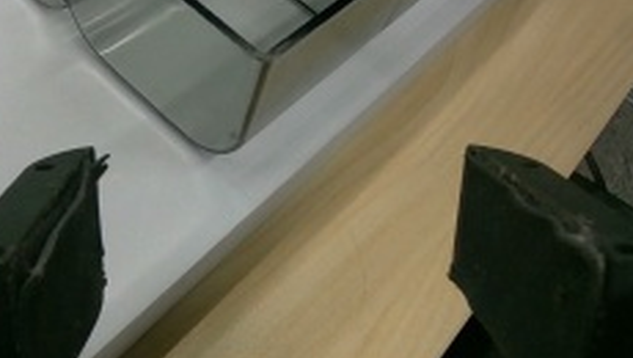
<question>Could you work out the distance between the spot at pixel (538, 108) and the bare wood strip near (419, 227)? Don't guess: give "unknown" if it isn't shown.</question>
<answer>Roughly 7.1 cm.</answer>
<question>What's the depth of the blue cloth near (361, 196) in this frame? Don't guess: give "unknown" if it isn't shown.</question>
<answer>unknown</answer>
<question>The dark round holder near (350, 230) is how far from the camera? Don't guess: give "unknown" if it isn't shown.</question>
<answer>unknown</answer>
